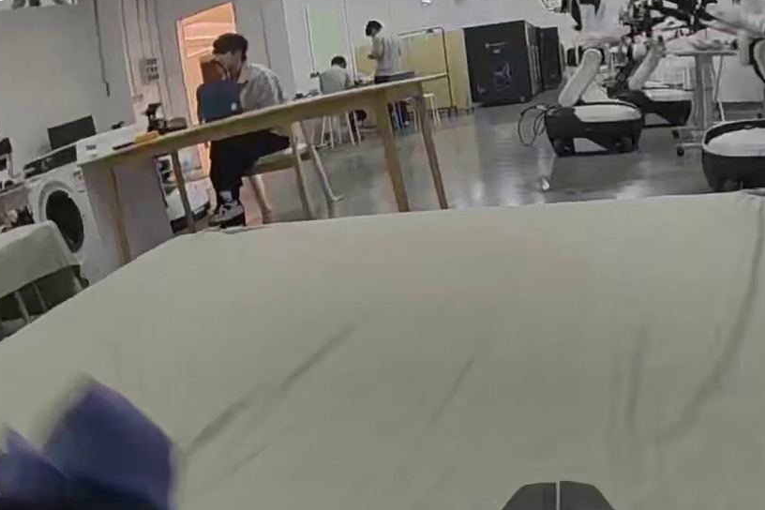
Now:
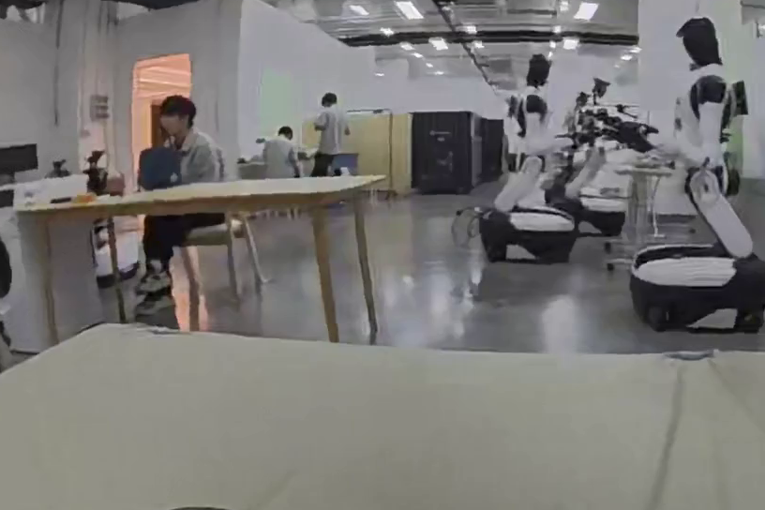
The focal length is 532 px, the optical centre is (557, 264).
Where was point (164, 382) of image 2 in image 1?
[241, 266]
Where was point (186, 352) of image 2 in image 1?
[255, 241]
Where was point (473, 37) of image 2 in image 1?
out of view
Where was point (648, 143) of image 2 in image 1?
[707, 15]
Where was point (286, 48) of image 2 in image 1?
out of view
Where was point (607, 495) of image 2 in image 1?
[699, 298]
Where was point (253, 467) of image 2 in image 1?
[333, 312]
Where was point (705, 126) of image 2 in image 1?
out of view
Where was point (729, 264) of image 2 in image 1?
out of view
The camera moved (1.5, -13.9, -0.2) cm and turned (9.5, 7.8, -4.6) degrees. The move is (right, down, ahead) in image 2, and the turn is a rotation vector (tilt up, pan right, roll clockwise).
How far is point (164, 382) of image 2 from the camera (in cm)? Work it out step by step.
In image 1: (241, 266)
Lens distortion: too large to triangulate
Depth ≈ 85.8 cm
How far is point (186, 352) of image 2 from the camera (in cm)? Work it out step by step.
In image 1: (255, 241)
Lens distortion: too large to triangulate
Depth ≈ 101.3 cm
